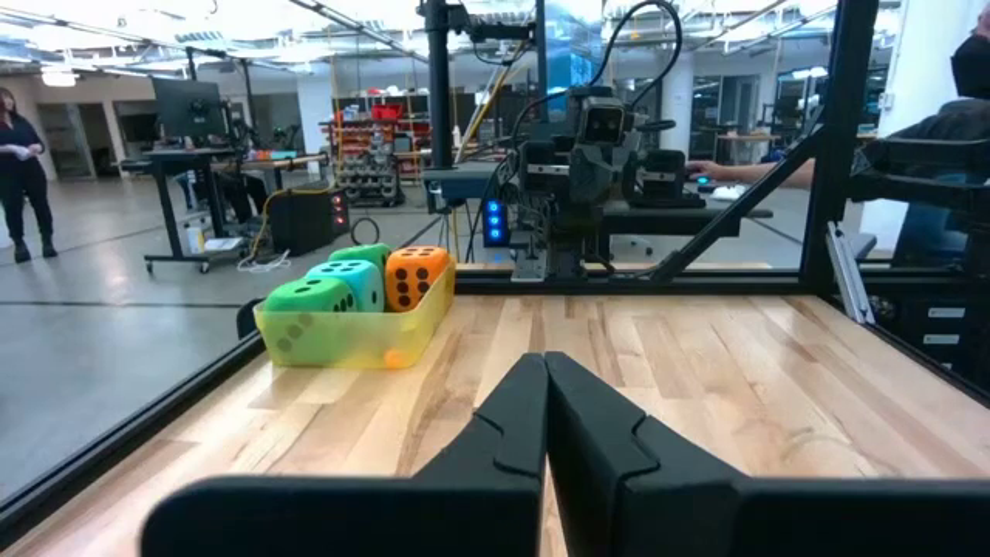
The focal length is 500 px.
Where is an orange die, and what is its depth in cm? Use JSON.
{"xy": [418, 263], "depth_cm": 69.1}
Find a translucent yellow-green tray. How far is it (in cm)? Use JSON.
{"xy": [365, 341], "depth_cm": 53.6}
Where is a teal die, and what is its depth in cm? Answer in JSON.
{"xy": [356, 271], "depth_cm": 62.1}
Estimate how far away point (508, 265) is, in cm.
85.9
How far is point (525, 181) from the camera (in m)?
0.60
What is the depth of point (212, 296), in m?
3.60
